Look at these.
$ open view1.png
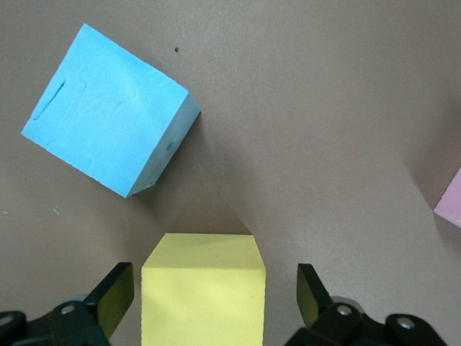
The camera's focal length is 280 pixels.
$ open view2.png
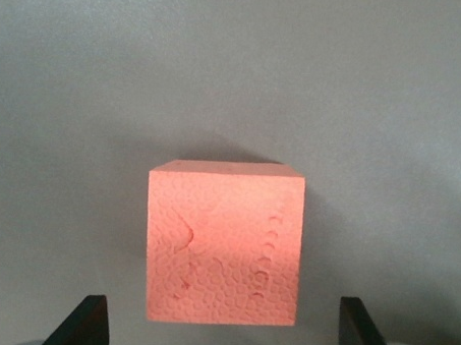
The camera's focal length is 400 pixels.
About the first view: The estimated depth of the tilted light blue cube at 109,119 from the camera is 132 mm.
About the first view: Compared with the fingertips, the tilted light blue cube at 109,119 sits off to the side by 48 mm to the left.
